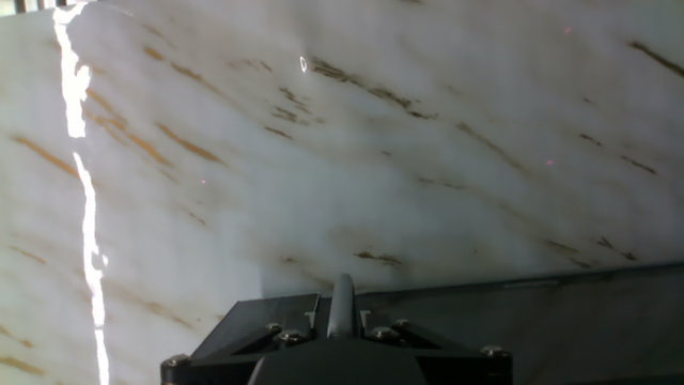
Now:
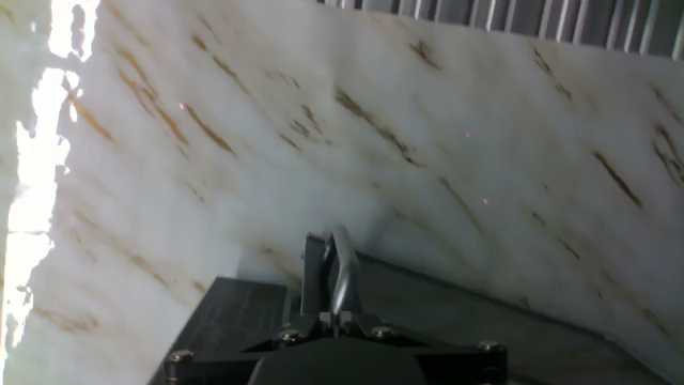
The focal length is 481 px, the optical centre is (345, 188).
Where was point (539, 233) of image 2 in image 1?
[596, 157]
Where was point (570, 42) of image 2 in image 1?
out of view
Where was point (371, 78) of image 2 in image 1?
[347, 36]
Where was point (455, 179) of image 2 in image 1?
[477, 121]
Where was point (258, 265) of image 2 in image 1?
[282, 279]
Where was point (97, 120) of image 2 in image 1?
[73, 167]
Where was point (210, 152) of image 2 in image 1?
[196, 168]
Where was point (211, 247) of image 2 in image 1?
[225, 272]
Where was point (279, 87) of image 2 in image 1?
[250, 76]
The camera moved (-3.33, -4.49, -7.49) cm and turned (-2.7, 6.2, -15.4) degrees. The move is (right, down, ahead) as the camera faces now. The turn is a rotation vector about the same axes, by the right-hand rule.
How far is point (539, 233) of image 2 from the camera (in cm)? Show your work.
Match in image 1: (596, 157)
Lens distortion: small
With the camera's turn undone = (596, 157) rotated by (2.7, -6.2, 15.4) degrees = (536, 194)
Parallax in y = 194 - 233 = -39 px
Pixels from centre = 194 - 188 = 6 px
Depth = (focal length * move down - pixels from centre * move ahead) / parallax = (481 * (-4.49) - 6 * (-7.49)) / (-39) = (-2159.69 - (-44.94)) / (-39) = -2114.75 / (-39) = 54.2 cm
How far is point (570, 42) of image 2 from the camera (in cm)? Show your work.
Match in image 1: out of view, so can't triangulate
Depth by eye ≈ 52.6 cm
